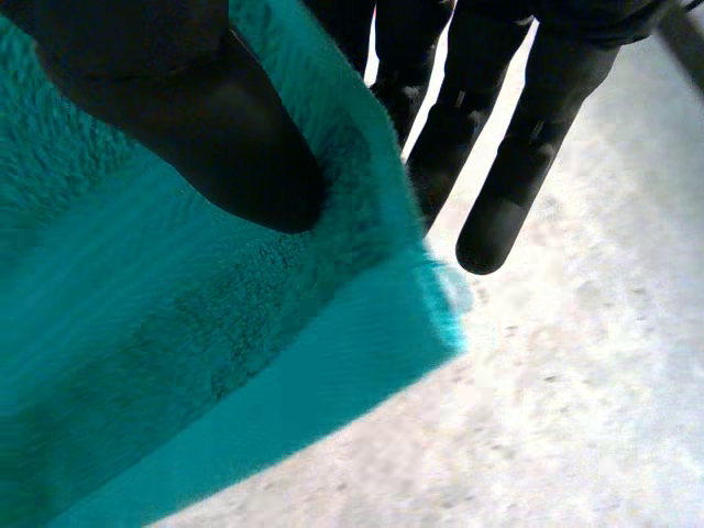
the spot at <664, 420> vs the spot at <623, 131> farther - the spot at <623, 131>
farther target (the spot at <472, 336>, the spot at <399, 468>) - the spot at <472, 336>
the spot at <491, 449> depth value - 60.3 cm
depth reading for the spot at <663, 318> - 82.6 cm
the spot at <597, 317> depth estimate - 75.7 cm
